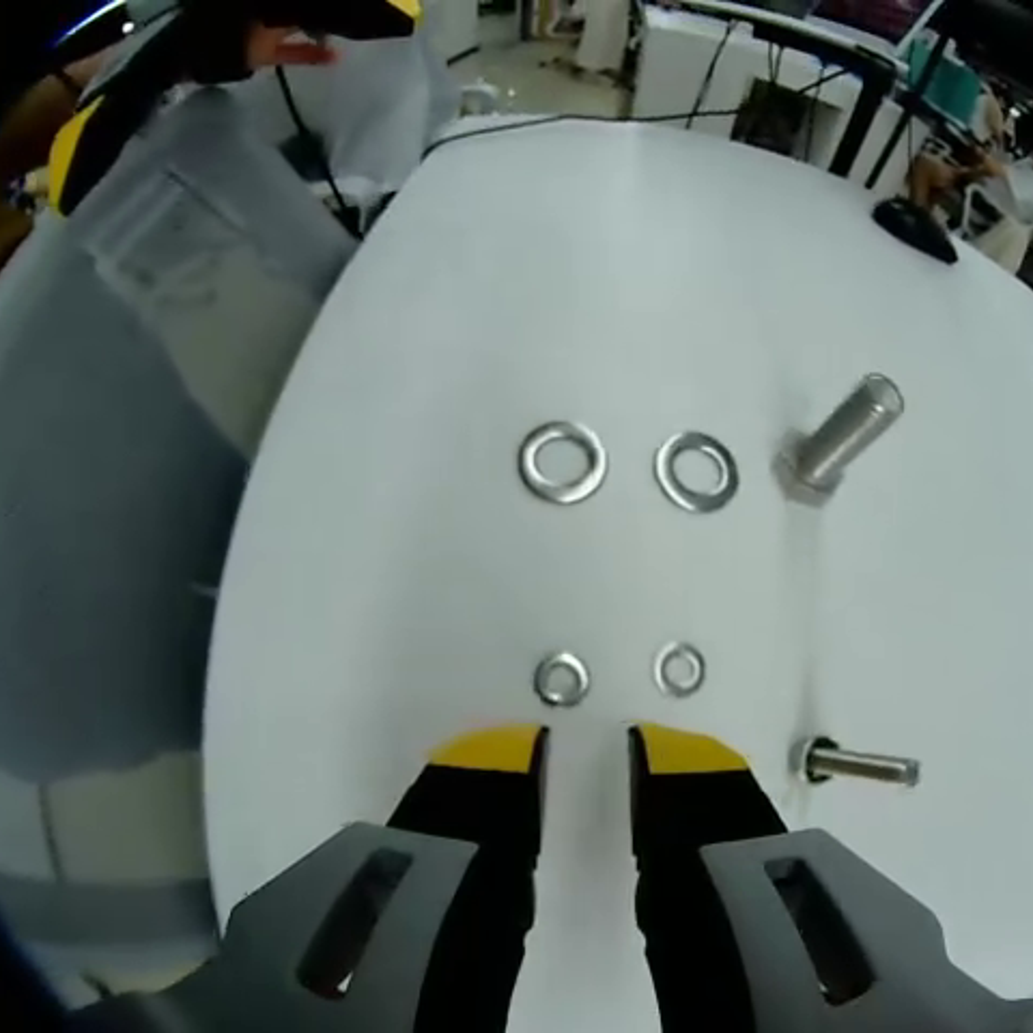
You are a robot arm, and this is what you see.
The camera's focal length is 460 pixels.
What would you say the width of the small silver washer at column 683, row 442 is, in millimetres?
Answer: Around 35 mm, I'd say.
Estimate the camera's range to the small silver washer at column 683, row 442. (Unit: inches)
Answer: Roughly 7.3 in.
